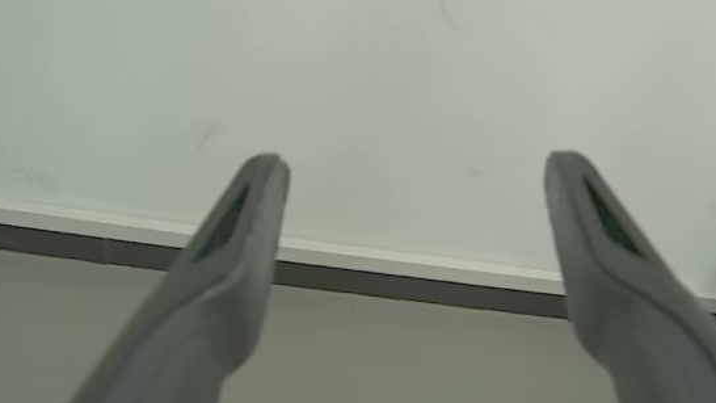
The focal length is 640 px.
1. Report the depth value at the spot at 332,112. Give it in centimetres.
Approximately 64.6 cm
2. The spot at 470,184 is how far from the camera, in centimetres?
Approximately 69.5 cm
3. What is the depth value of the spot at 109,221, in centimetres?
Approximately 73.7 cm
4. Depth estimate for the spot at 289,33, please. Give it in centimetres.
Approximately 59.4 cm
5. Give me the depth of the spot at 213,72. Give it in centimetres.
Approximately 62.3 cm
